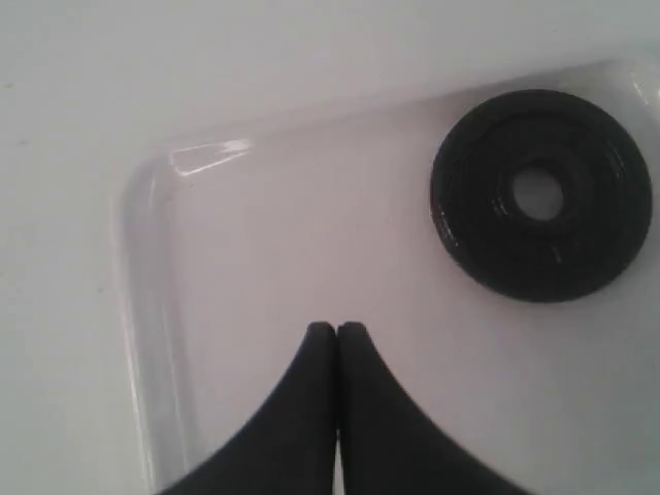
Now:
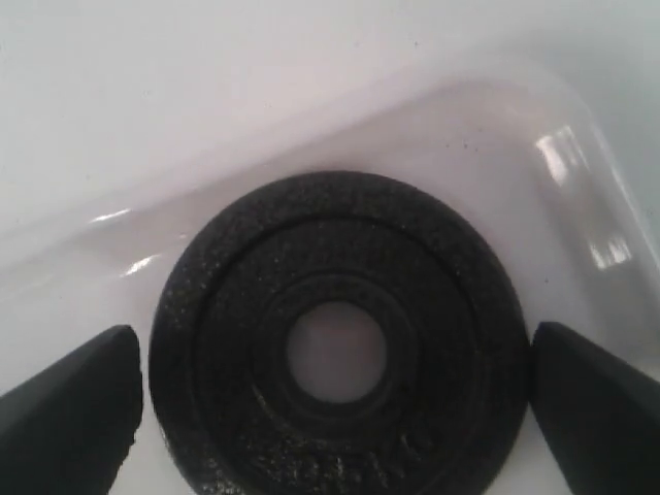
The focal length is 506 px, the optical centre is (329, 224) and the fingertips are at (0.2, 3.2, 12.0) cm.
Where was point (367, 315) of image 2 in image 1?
[553, 177]
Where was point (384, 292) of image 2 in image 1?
[572, 156]
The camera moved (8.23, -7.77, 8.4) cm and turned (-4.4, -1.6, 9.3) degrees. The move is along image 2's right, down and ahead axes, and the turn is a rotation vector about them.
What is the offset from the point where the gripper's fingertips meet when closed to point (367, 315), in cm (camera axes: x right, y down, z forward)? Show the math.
Same point in image 1: (553, 177)
Lens distortion: small
Without the rotation = (553, 177) rotated by (4.4, 1.6, -9.3) degrees = (559, 99)
Disparity in y = 99 - 315 = -216 px
Pixels from centre = 99 - 224 = -125 px
Depth = (focal length × move down - pixels from centre × move ahead) / disparity = (506 × (-7.77) - (-125) × 8.4) / (-216) = (-3931.62 - (-1050)) / (-216) = -2881.62 / (-216) = 13.3 cm
Right of the camera = (x - centre x) × depth / focal length = (367 - 329) × 13.3 / 506 = 1.0 cm
Down from the camera = (y - centre y) × depth / focal length = (315 - 224) × 13.3 / 506 = 2.4 cm
From the fingertips = (right, down, depth) - fingertips = (1.0, 2.4, 13.3) - (0.2, 3.2, 12.0) = (0.8, -0.8, 1.3) cm
If I closed now, would that point be between the fingertips? no
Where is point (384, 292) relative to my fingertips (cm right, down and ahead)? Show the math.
Same point in image 1: (572, 156)
Lens distortion: small
Without the rotation = (572, 156) rotated by (4.4, 1.6, -9.3) degrees = (576, 74)
Disparity in y = 74 - 292 = -218 px
Pixels from centre = 74 - 224 = -150 px
Depth = (focal length × move down - pixels from centre × move ahead) / disparity = (506 × (-7.77) - (-150) × 8.4) / (-218) = (-3931.62 - (-1260)) / (-218) = -2671.62 / (-218) = 12.3 cm
Right of the camera = (x - centre x) × depth / focal length = (384 - 329) × 12.3 / 506 = 1.3 cm
Down from the camera = (y - centre y) × depth / focal length = (292 - 224) × 12.3 / 506 = 1.7 cm
From the fingertips = (right, down, depth) - fingertips = (1.3, 1.7, 12.3) - (0.2, 3.2, 12.0) = (1.1, -1.5, 0.3) cm
If I closed now, would that point be between the fingertips? maybe
